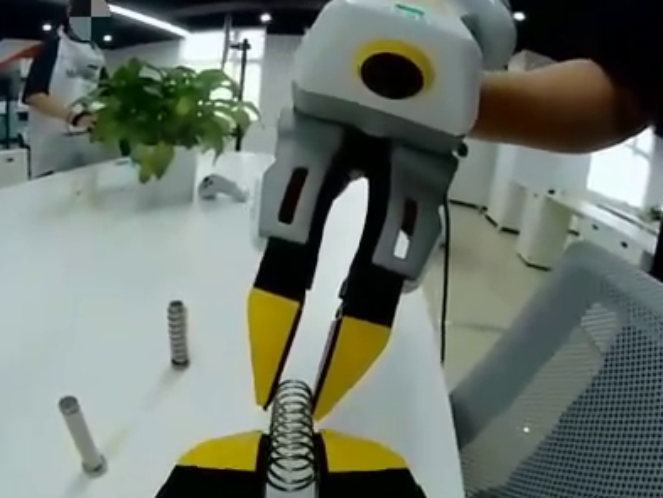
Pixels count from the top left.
Checking: how far is point column 338, row 151 from my camera right now?
1) 51.4 cm
2) 15.4 cm
3) 23.0 cm
4) 34.4 cm
Answer: 2) 15.4 cm
Depth estimate for point column 456, row 345, please.
1) 182.6 cm
2) 257.9 cm
3) 364.3 cm
Answer: 1) 182.6 cm
does point column 314, row 125 sit closer to the lens than point column 174, row 140 does
1) Yes
2) No
Answer: 1) Yes
